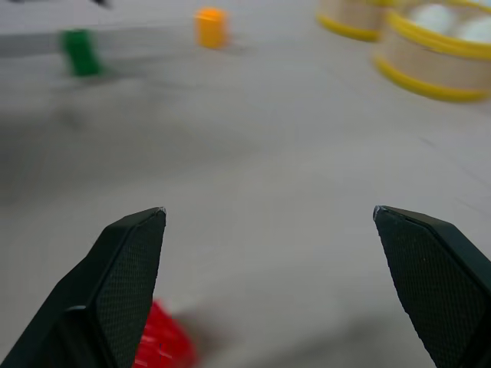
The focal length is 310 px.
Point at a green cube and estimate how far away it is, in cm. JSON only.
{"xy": [80, 51], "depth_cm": 31.7}
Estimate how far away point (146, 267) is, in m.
0.08
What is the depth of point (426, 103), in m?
0.34
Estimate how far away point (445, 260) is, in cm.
6.7
